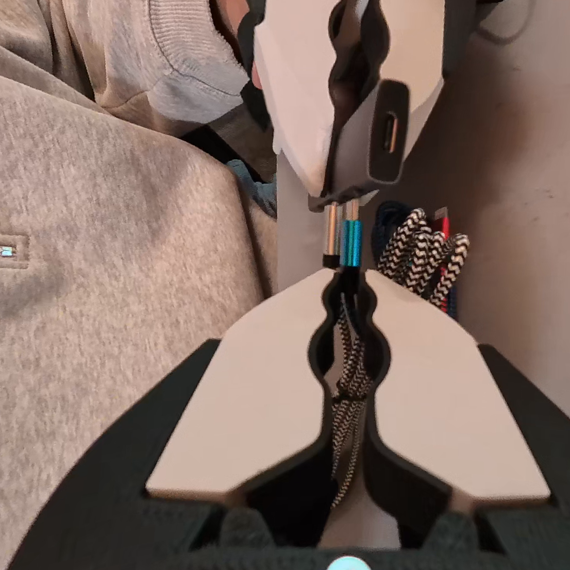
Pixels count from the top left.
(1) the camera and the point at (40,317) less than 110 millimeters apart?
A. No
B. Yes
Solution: A.
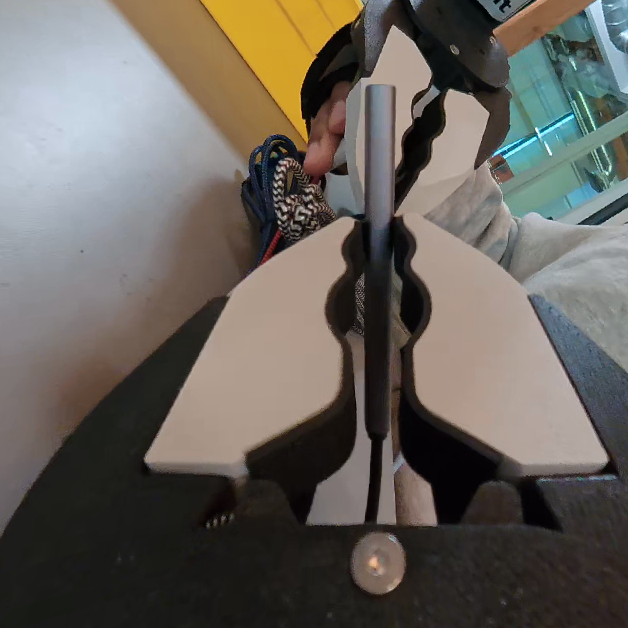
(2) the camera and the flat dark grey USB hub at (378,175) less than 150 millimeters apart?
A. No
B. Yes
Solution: B.
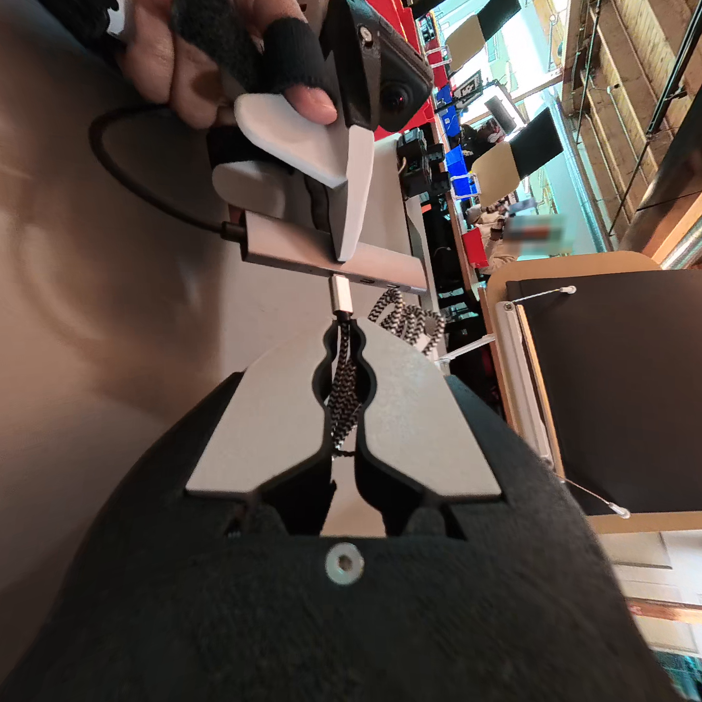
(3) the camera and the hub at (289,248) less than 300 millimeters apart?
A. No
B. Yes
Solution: B.
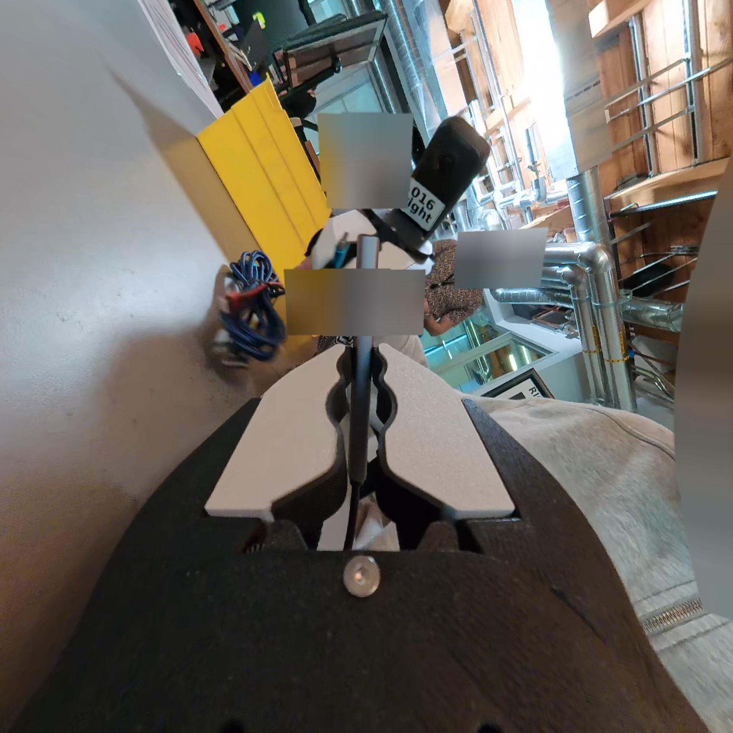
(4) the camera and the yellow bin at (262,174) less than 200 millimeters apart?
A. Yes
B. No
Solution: B.
